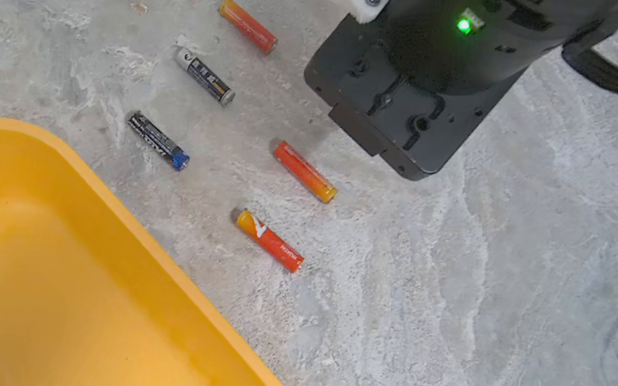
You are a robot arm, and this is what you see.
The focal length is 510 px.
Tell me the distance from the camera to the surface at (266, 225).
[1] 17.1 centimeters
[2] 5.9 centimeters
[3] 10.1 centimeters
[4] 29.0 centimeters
[4]
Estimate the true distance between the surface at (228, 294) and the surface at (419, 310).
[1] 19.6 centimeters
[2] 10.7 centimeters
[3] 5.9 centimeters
[2]
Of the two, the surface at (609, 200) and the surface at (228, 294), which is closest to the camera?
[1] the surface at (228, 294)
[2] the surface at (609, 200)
[1]
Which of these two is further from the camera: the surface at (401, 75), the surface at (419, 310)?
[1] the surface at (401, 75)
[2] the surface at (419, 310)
[2]
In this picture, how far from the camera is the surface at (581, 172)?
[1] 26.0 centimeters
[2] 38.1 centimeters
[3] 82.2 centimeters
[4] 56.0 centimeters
[2]
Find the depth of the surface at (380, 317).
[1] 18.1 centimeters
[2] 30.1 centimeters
[2]
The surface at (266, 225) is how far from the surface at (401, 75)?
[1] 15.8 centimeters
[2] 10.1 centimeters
[2]
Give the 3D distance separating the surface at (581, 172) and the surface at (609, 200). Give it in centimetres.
2.2 centimeters
